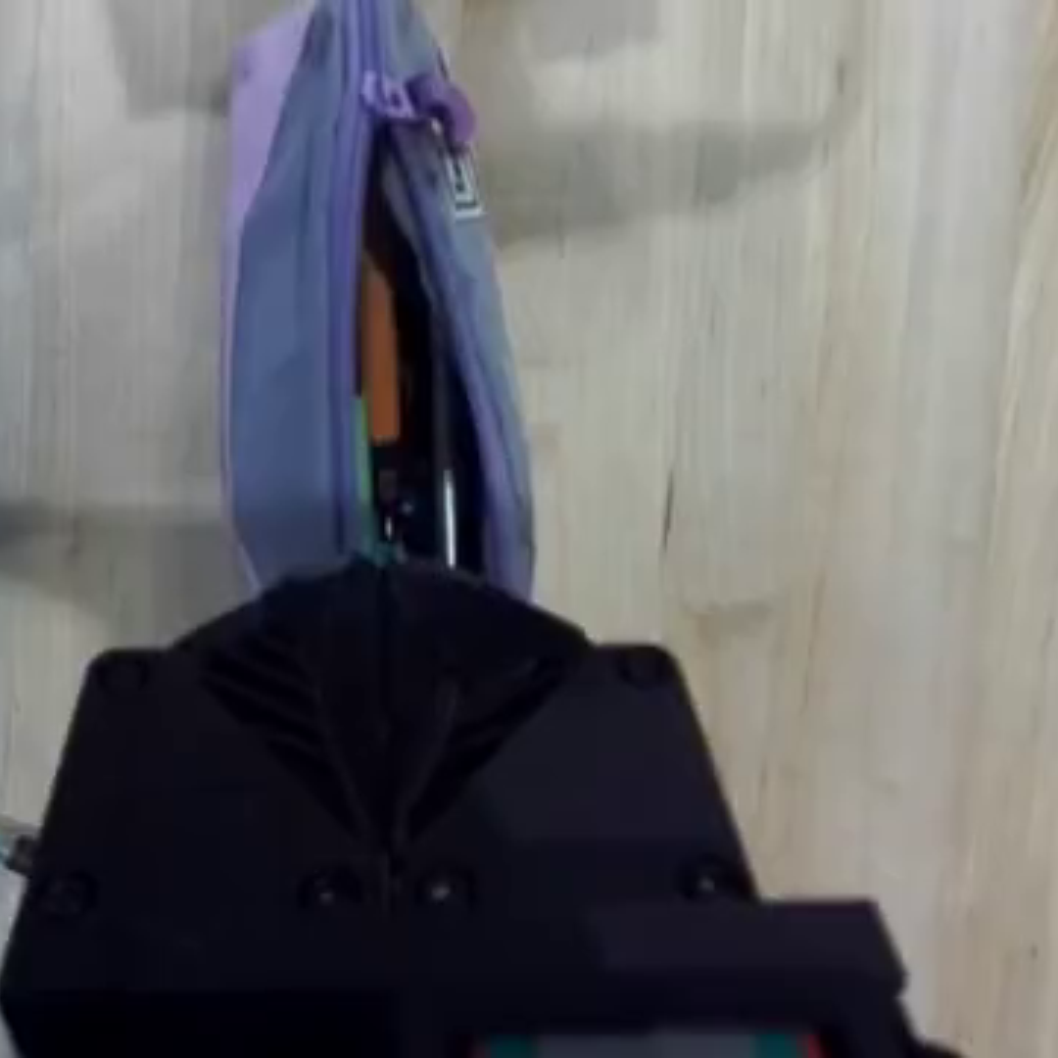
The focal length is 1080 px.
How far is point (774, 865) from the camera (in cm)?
41.5
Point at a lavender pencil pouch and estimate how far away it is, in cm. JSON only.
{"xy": [377, 465], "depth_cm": 28.8}
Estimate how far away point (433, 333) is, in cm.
28.7
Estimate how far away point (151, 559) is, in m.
0.361
